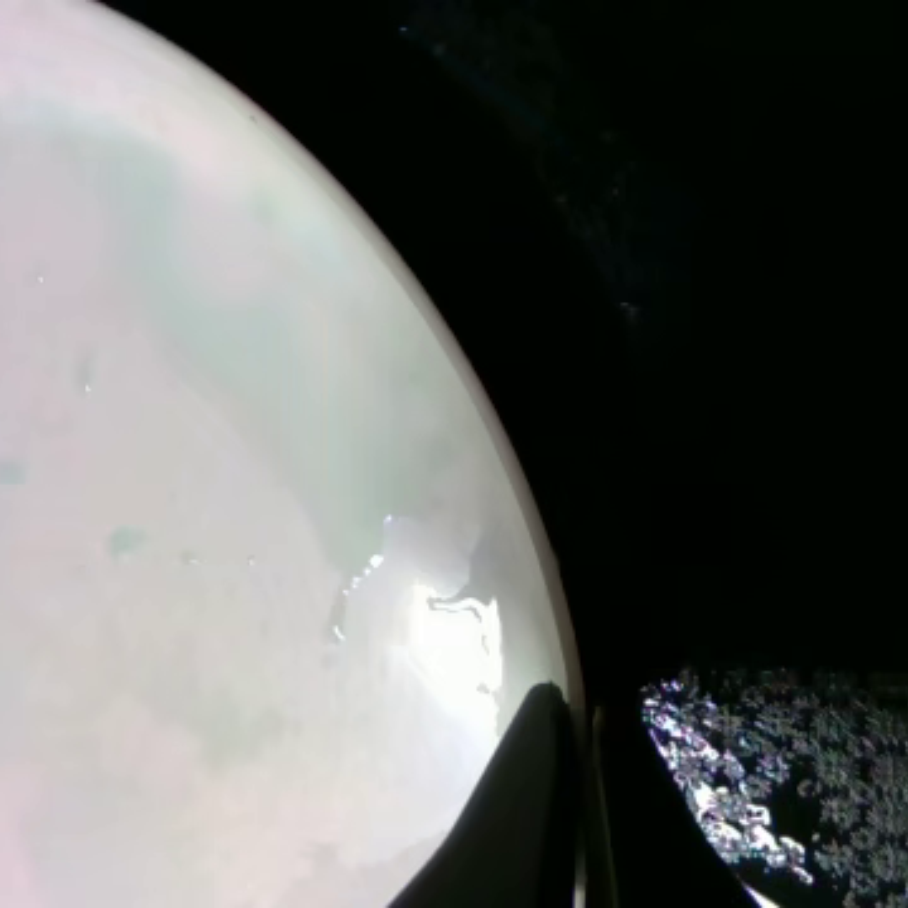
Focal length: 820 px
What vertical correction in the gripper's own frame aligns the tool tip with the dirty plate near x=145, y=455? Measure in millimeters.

It's 21 mm up.

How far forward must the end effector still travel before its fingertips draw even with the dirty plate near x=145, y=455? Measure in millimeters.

36 mm along the approach axis.

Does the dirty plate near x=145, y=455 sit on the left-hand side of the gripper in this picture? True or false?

True.

